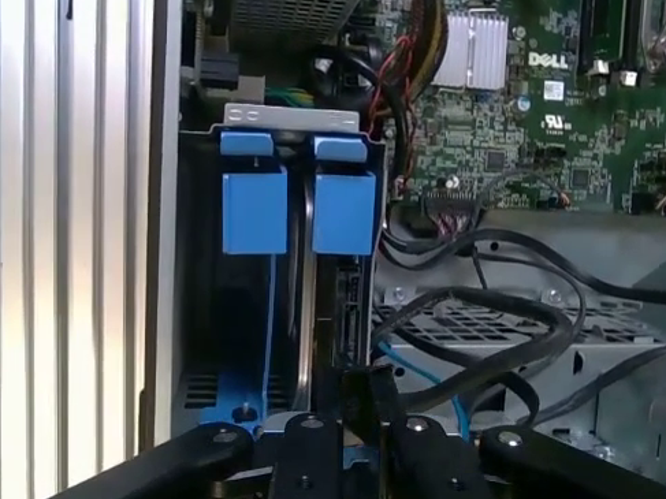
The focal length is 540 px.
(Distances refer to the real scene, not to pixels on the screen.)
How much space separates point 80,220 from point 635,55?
0.35 meters

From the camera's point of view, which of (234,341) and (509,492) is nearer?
(509,492)

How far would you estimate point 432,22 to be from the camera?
249 millimetres

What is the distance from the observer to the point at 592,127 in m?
0.35

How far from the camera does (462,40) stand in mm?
321

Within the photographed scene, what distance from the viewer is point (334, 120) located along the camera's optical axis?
0.578ft

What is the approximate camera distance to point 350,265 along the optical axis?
0.612 ft

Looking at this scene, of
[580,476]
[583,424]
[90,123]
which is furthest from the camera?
[90,123]

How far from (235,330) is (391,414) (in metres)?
0.22

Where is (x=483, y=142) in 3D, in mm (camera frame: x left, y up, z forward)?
(-93, 66, 336)

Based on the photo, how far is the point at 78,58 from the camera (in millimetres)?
305

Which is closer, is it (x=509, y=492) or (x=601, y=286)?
(x=509, y=492)

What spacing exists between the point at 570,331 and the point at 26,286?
298 mm

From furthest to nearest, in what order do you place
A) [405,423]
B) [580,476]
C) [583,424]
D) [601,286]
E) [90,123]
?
[601,286] → [90,123] → [583,424] → [405,423] → [580,476]

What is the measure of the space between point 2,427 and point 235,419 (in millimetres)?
188

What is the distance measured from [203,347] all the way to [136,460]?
21.0 cm

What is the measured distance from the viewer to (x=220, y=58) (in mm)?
183

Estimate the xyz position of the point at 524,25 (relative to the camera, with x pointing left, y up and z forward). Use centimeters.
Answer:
(-11.8, 13.9, 33.3)

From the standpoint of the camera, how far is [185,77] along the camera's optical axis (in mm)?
174

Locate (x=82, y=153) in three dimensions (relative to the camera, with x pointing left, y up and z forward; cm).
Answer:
(14.7, 5.6, 31.0)

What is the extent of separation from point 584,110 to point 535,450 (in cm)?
30.5

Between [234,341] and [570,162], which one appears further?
[570,162]

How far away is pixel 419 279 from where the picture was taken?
1.142 feet
